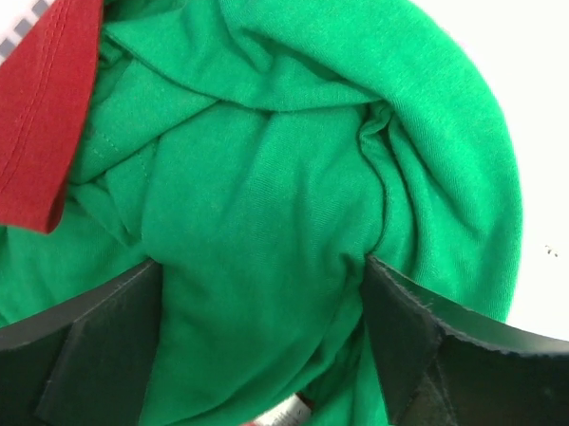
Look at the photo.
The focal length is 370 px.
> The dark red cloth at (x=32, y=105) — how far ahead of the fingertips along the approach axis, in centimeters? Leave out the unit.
3.0
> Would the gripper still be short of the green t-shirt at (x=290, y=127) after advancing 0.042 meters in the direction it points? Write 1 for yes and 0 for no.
0
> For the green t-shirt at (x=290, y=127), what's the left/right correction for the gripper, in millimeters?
right: 10
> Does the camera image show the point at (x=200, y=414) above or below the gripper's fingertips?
below
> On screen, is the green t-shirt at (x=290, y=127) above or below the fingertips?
above
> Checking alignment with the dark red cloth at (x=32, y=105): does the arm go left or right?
left
